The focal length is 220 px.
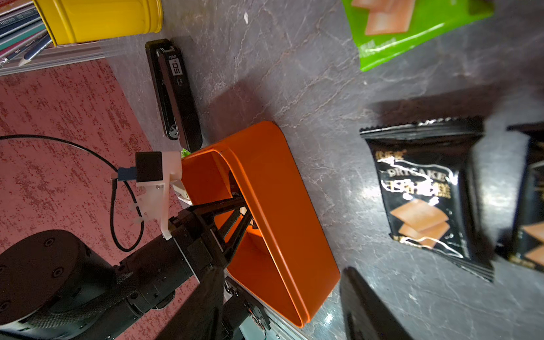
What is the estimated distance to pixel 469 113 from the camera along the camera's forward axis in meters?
0.10

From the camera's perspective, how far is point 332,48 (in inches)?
5.25

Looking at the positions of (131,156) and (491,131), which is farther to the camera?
(131,156)

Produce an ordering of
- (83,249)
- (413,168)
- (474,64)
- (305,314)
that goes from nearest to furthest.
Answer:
(474,64) < (413,168) < (83,249) < (305,314)

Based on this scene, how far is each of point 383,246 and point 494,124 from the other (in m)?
0.11

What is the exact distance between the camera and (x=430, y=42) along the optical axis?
0.10 meters

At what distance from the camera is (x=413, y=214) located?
0.13 m

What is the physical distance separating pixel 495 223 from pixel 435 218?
0.03 metres

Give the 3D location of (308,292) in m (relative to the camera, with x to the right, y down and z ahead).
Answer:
(0.034, 0.104, 0.209)

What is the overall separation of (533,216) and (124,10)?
0.37m

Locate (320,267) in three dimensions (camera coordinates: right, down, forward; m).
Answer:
(0.048, 0.088, 0.220)

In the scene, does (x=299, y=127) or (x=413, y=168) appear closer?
(x=413, y=168)

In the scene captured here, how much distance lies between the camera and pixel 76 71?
2.178 feet

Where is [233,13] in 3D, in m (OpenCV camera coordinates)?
(-0.032, -0.125, 0.182)

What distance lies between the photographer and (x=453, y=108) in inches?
4.03

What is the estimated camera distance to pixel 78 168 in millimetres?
670

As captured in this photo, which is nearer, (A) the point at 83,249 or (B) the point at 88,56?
(A) the point at 83,249

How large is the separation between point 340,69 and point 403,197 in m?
0.08

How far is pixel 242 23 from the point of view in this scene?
0.18 meters

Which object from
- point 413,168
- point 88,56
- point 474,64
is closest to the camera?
point 474,64

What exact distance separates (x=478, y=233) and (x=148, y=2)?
0.36 m

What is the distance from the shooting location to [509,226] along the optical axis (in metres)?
0.11

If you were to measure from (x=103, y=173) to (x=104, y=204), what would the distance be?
88 mm
